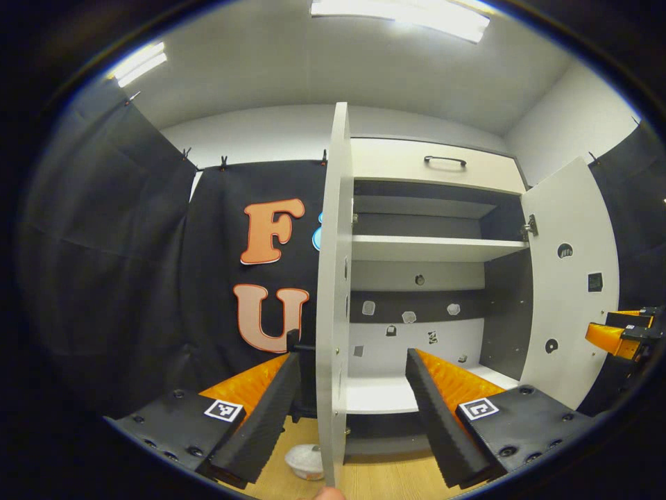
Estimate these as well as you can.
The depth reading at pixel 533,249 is 40 centimeters.
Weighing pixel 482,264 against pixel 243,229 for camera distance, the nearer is pixel 482,264.
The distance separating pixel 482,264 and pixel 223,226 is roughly 110 centimeters.
